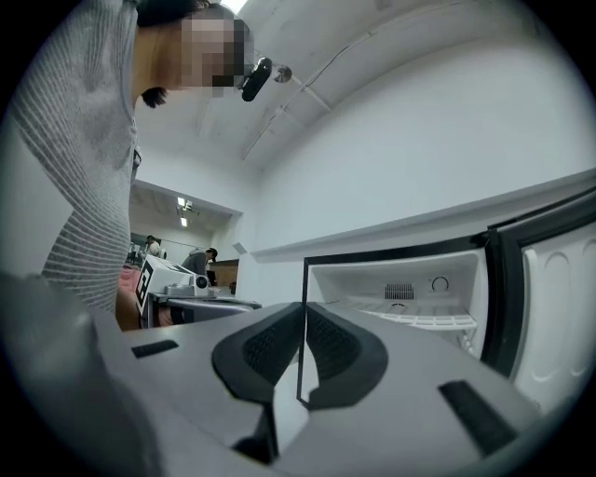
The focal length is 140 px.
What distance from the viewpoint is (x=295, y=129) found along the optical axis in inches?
69.73

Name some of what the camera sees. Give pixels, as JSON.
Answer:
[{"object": "shelf", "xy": [424, 316]}]

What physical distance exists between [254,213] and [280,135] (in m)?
1.372

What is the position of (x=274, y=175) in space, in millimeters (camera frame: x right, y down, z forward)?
(-422, -977, 2151)

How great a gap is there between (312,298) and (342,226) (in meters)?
0.757

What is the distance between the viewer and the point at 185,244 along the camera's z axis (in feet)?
13.476

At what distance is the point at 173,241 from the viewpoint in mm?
3854

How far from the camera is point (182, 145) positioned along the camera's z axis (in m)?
1.702

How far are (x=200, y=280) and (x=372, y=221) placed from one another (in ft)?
3.060

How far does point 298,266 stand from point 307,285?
3.601 ft

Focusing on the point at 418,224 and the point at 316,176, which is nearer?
the point at 418,224

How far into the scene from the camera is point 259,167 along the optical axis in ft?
8.510

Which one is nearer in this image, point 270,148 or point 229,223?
point 270,148

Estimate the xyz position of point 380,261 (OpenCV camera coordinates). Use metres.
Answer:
(0.154, 0.048, 0.250)

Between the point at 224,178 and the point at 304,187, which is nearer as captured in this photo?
the point at 304,187

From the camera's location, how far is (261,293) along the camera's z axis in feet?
6.354

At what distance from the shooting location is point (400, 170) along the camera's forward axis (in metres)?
0.743

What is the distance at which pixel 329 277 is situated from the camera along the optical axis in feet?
1.389
